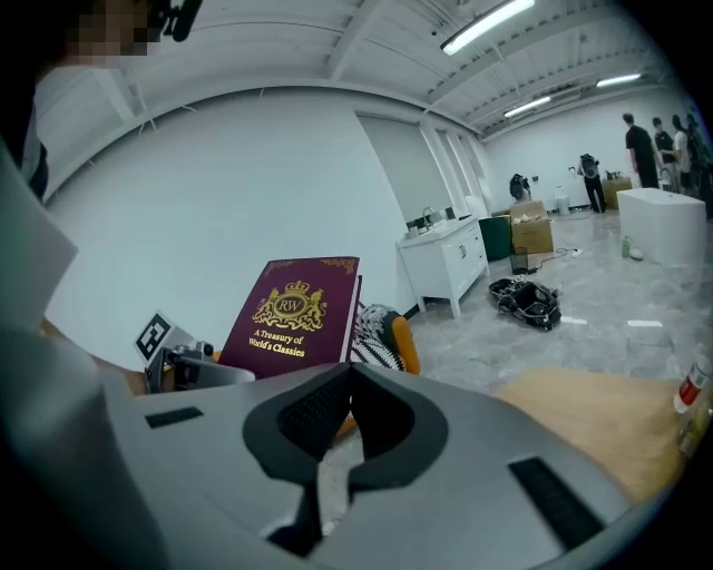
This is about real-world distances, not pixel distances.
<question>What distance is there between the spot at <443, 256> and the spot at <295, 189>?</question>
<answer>about 1.3 metres</answer>
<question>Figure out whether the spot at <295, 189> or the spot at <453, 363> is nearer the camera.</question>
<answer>the spot at <453, 363></answer>
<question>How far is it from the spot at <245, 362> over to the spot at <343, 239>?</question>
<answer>about 1.3 metres</answer>
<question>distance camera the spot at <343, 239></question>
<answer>about 1.4 metres</answer>
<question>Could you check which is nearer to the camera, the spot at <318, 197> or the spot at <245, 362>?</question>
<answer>the spot at <245, 362></answer>
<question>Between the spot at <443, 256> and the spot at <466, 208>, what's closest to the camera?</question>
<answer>the spot at <443, 256></answer>
